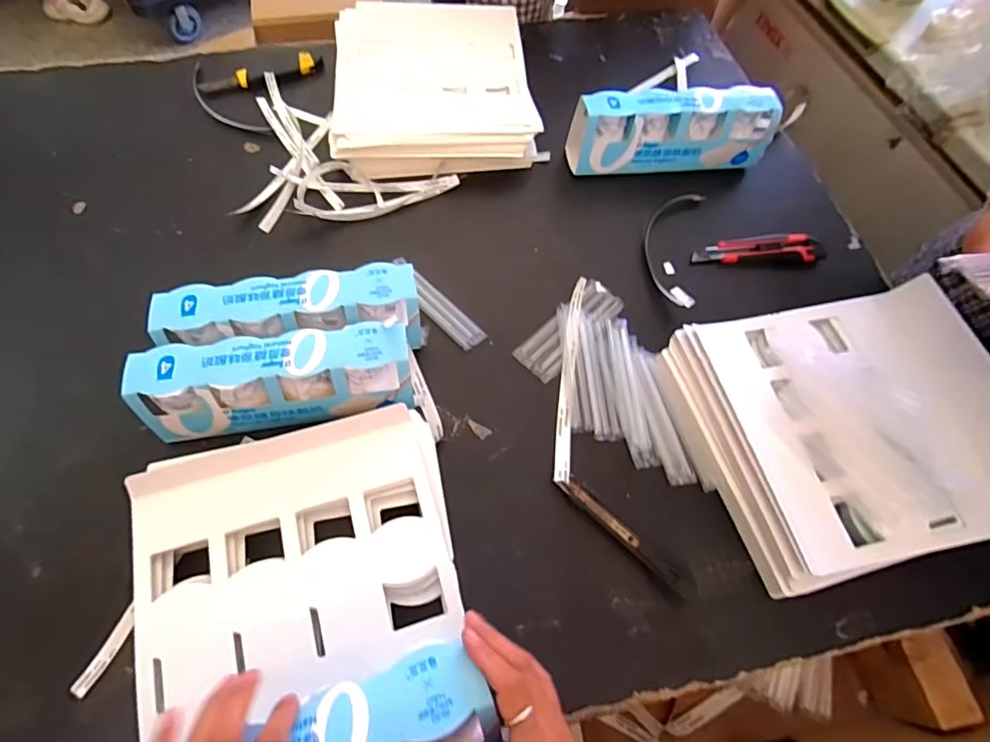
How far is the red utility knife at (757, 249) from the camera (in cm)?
70.1
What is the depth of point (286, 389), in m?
0.508
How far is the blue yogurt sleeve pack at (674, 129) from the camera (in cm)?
73.3
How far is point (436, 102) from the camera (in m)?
0.774
